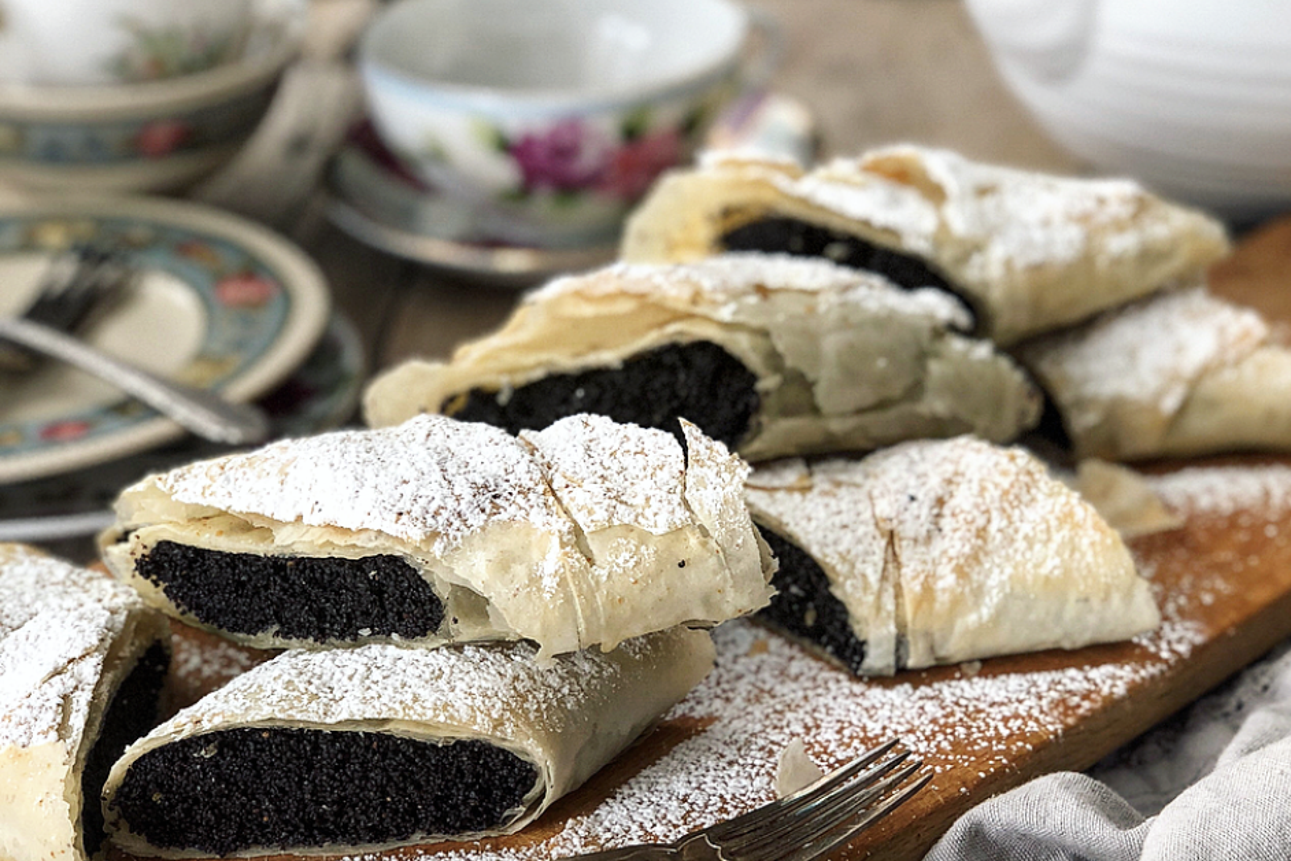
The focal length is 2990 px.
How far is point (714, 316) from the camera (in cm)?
62.3
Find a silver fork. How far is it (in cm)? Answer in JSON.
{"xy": [717, 845], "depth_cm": 53.8}
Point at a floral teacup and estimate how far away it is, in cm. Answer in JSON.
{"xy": [550, 92], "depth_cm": 82.0}
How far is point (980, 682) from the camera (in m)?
0.601
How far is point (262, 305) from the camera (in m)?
0.716
